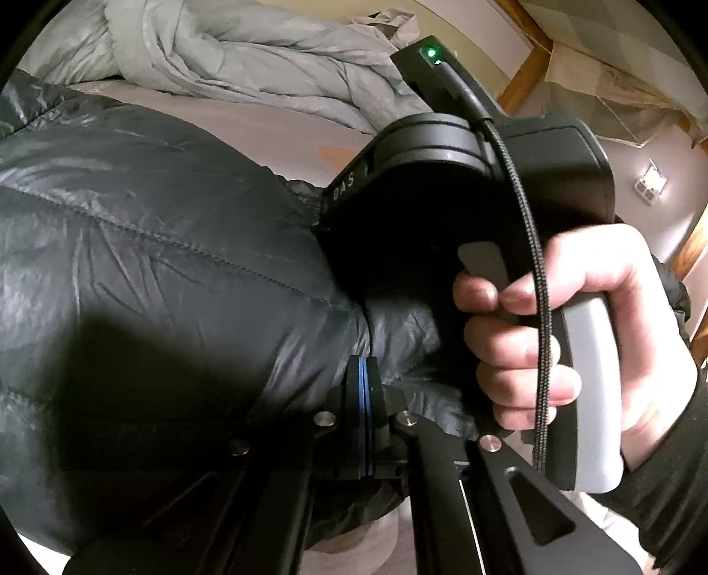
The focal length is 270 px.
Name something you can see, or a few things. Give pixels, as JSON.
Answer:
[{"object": "dark grey quilted puffer jacket", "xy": [155, 247]}]

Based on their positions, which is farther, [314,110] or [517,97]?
[517,97]

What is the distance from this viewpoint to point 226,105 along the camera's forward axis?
0.33 m

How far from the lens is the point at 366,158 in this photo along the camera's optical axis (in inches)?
3.20

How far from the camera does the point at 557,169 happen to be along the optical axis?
5.4 cm

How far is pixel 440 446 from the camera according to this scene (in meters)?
0.07

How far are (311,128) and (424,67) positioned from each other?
388 millimetres

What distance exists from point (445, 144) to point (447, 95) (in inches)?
1.58

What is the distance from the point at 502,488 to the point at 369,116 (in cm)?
67.1

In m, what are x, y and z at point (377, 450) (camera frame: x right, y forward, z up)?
(0.008, 0.074, -0.047)

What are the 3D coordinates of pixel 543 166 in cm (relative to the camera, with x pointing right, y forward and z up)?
(5.4, 5.6, 3.6)

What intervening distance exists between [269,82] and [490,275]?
52.5cm

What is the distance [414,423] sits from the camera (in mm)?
81

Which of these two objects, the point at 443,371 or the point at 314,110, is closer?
the point at 443,371

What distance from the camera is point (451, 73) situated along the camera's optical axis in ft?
0.25

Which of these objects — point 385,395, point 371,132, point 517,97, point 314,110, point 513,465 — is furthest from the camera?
point 517,97

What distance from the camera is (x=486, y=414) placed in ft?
0.34

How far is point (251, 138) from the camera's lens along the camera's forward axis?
0.28 metres
